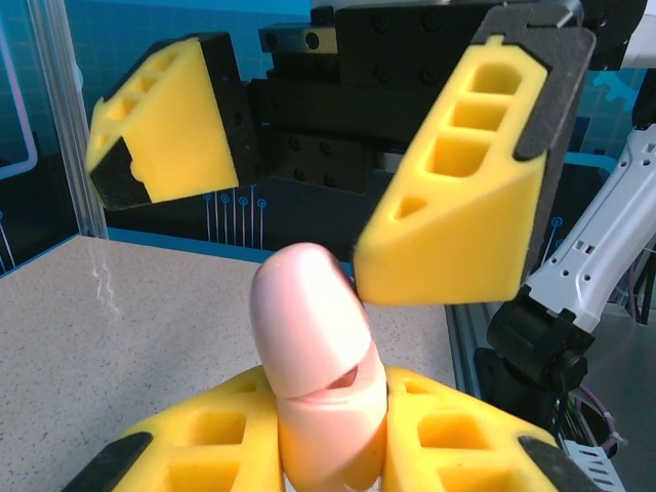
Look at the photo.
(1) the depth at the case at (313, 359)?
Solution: 0.063 metres.
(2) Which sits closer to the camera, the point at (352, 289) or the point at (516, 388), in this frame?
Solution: The point at (352, 289).
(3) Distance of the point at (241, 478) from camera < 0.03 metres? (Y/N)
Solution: N.
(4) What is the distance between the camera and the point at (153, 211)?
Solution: 0.802 metres.
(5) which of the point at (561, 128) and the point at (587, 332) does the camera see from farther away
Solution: The point at (587, 332).
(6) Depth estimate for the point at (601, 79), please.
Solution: 0.572 metres.
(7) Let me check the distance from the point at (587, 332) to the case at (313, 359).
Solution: 0.394 metres.
